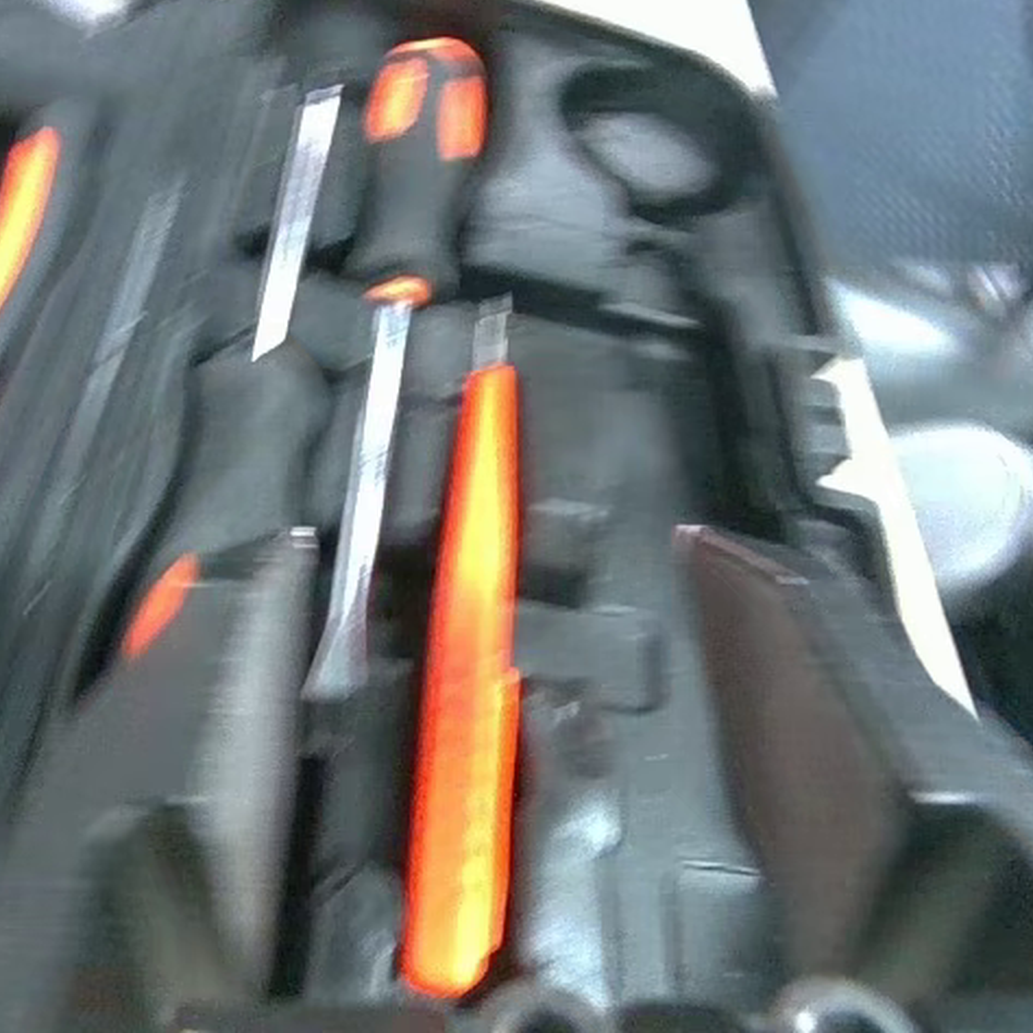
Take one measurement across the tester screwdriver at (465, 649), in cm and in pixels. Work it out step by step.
Actual size ≈ 1.3 cm
Edges: (427, 647), (510, 653)
Apparent size = √((510 - 427)² + (653 - 647)²) = 83 px
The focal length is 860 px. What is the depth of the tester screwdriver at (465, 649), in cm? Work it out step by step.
Depth = focal length × actual size / apparent size = 860 × 1.3 / 83 = 13.5 cm
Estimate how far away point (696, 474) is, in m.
0.182
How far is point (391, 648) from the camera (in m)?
0.139
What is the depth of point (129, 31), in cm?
18.5
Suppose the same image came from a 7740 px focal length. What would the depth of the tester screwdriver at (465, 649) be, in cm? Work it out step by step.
Depth = focal length × actual size / apparent size = 7740 × 1.3 / 83 = 121.2 cm
